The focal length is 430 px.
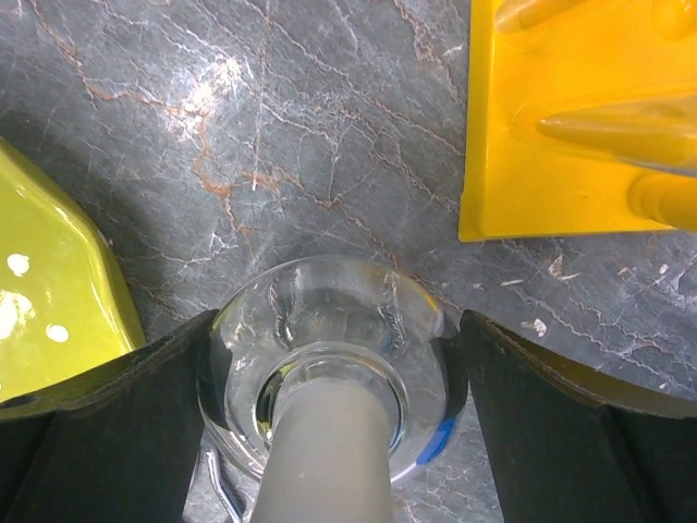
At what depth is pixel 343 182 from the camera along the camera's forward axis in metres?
0.151

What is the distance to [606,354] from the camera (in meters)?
0.173

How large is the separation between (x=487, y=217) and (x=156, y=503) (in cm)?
12.2

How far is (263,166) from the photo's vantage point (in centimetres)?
14.9

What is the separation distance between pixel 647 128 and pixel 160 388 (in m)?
0.112

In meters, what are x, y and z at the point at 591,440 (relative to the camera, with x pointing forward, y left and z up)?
(0.069, -0.040, -0.029)

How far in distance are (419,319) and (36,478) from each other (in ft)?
0.294

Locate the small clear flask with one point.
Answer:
(316,311)

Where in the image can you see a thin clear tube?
[615, 129]

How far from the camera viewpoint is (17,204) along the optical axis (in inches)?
5.40

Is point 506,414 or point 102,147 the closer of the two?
point 506,414

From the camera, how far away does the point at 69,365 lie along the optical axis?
160mm

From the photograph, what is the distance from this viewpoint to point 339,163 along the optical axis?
14.9cm

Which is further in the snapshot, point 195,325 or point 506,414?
point 195,325

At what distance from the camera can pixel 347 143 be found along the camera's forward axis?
14.7 centimetres

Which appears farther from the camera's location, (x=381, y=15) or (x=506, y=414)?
(x=381, y=15)

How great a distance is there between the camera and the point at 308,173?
0.150m

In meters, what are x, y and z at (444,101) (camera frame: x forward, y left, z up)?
(0.143, -0.033, 0.054)

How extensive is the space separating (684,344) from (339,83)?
0.172 metres
